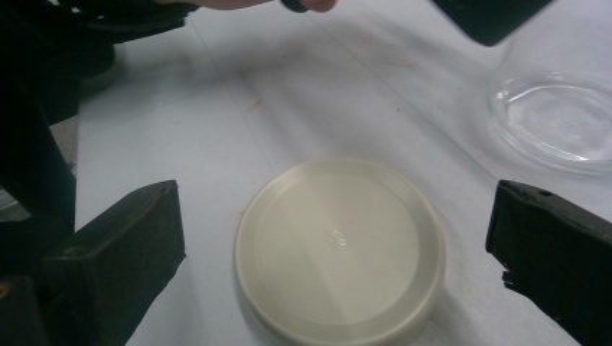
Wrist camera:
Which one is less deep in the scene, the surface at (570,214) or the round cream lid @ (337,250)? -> The surface at (570,214).
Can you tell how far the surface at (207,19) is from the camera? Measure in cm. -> Roughly 29.6 centimetres.
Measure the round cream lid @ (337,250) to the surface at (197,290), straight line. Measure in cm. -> Best guess: 6.6 centimetres.
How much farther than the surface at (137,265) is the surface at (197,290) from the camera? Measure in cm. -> By about 6.9 centimetres.
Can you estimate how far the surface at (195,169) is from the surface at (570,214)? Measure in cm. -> It's about 16.6 centimetres.
